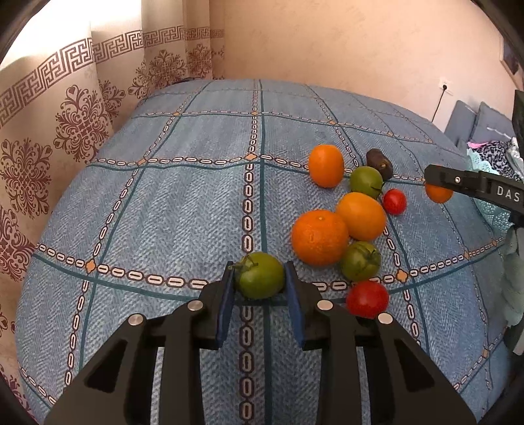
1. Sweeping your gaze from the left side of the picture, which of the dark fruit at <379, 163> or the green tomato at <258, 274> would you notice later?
the dark fruit
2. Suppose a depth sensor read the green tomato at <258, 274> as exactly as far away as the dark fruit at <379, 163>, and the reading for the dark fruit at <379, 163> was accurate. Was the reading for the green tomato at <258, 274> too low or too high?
too high
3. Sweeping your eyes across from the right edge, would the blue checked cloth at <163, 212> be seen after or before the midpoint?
after
